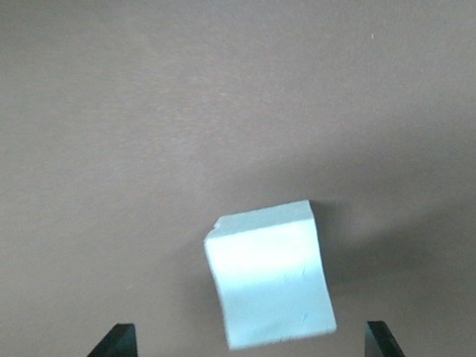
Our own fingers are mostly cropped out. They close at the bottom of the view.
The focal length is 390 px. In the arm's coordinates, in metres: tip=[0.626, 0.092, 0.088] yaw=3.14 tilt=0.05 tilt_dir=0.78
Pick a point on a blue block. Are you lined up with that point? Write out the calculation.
Blue block: at (264, 256)
Spot straight below the gripper: (259, 311)
Gap right in the image ≈ 0.003 m
Gap up in the image ≈ 0.029 m
Image right, in the arm's axes = (cos(yaw), sin(yaw)) = (cos(3.14), sin(3.14)) = (-1.000, 0.002)
Image up, in the arm's axes = (-sin(yaw), cos(yaw)) = (-0.002, -1.000)
Move = gap right × image right + gap up × image up = 0.003 × (-1.000, 0.002) + 0.029 × (-0.002, -1.000) = (-0.003, -0.029) m
Target = tip + move = (0.626, 0.092) + (-0.003, -0.029) = (0.623, 0.063) m
Length of the move = √((-0.003)² + (-0.029)²) = 0.029 m
Lined up (within 0.02 m)? 0.029 ≥ 0.02, so no
